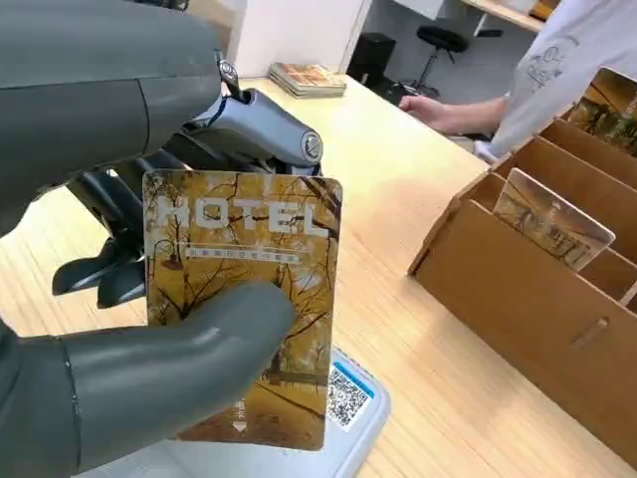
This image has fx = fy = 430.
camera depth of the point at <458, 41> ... 195.3 cm
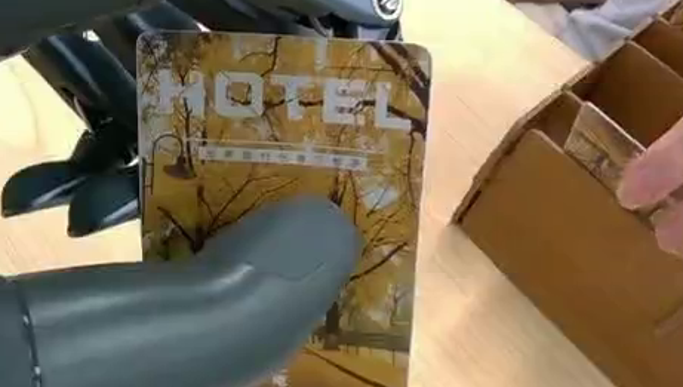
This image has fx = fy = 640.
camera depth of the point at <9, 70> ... 27.4 cm
